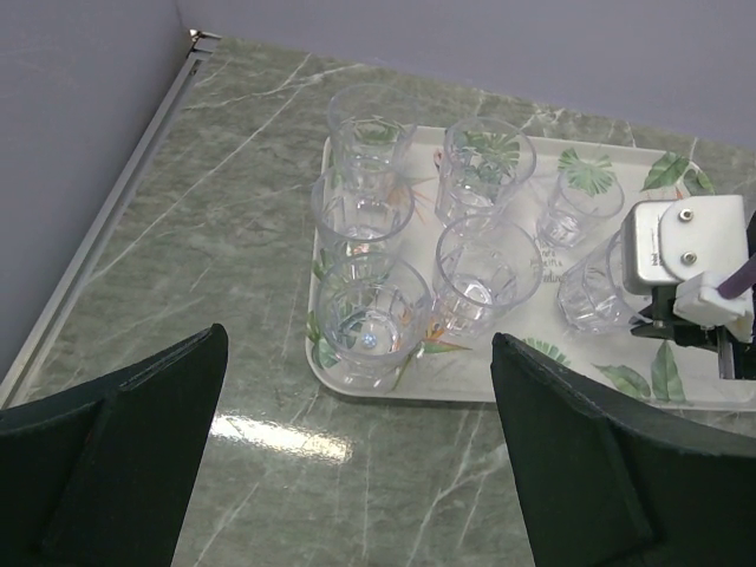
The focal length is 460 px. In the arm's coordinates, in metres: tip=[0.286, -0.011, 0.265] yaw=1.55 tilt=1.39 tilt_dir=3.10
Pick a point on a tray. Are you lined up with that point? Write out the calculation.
Tray: at (665, 375)
Where the gripper would land if lowered straight down: (329, 462)
Offset right in the picture ≈ 0.306 m
Offset up in the picture ≈ 0.083 m
Picture right, in the arm's axes = (cos(yaw), sin(yaw)) = (cos(1.55), sin(1.55)) = (0.021, 1.000)
Picture up, in the arm's axes = (-sin(yaw), cos(yaw)) = (-1.000, 0.021)
Move = offset right · picture right + offset up · picture up = 0.306 · (0.021, 1.000) + 0.083 · (-1.000, 0.021) = (-0.077, 0.308) m
Target = tip + move = (0.286, -0.011) + (-0.077, 0.308) = (0.209, 0.297) m
Length of the move = √((-0.077)² + 0.308²) = 0.317 m
Lined up (within 0.02 m)? 0.317 ≥ 0.02, so no
